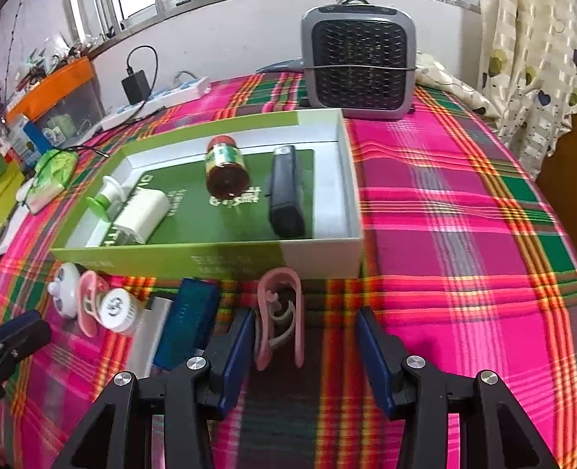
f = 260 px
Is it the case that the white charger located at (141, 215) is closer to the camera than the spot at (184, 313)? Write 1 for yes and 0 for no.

0

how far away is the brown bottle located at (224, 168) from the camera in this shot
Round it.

7 in

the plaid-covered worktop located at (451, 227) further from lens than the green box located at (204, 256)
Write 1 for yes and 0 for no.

1

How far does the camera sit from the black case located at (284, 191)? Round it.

6 in

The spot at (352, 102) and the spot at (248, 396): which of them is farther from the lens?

The spot at (352, 102)

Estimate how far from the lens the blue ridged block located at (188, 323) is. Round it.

5 in

